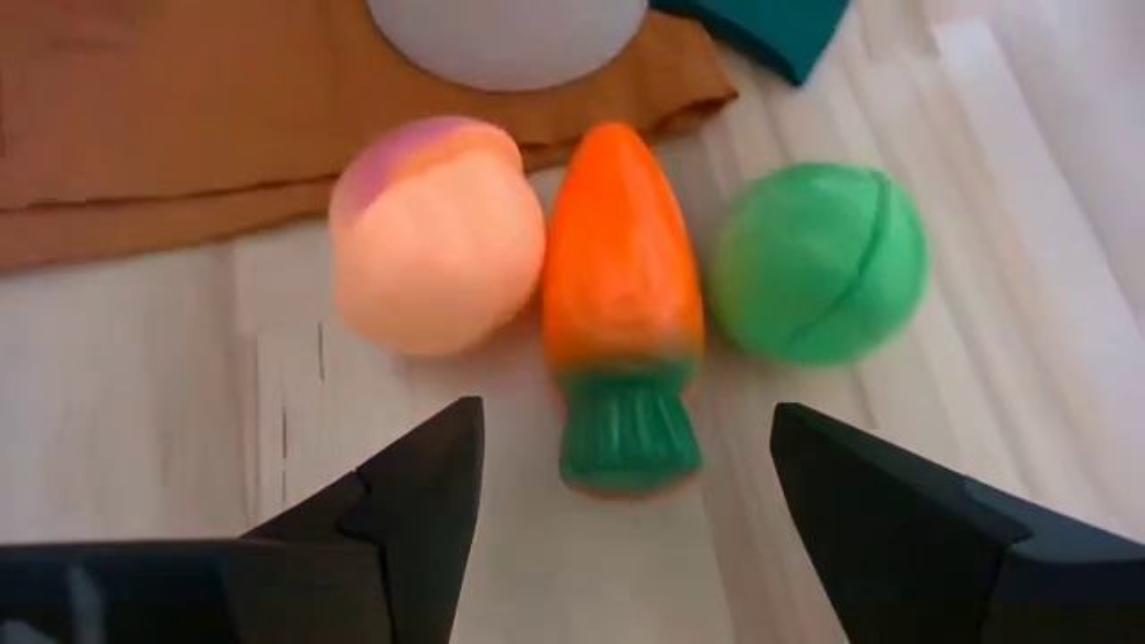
Which image half, left or right, should the arm drop a lid in so it shares a side with the green ball?
right
Suppose an object were set at the exact midpoint of the orange carrot and the green ball. Would it show up right of the orange carrot in the image?
yes
